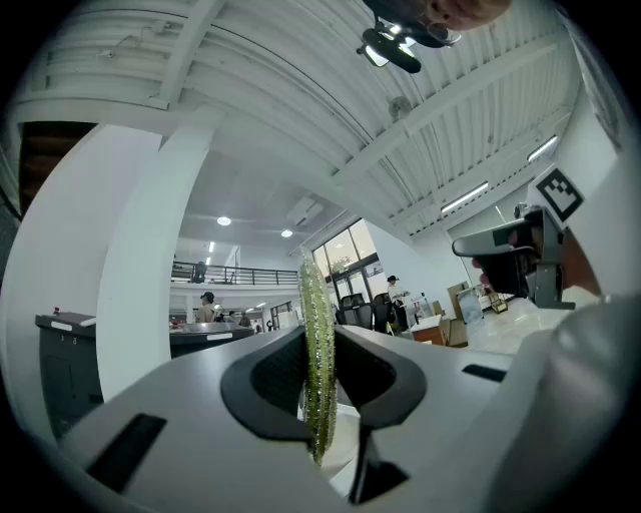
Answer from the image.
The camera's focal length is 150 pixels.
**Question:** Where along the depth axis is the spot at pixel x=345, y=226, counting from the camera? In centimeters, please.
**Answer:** Looks like 644.9cm.

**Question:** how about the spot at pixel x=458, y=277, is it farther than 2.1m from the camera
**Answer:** Yes.

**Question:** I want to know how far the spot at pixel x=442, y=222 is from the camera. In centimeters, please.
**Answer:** The camera is 385.5cm from the spot at pixel x=442, y=222.

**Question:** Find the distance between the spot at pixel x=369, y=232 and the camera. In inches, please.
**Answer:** About 219.9in.

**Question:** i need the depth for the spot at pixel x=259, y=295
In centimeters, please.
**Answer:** I'd say 616.5cm.

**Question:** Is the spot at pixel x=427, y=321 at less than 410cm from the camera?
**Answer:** Yes.

